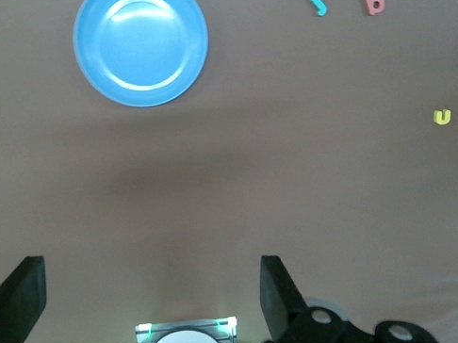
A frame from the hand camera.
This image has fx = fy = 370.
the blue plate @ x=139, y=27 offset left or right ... 1.9 in left
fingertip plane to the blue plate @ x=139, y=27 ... 16.1 in
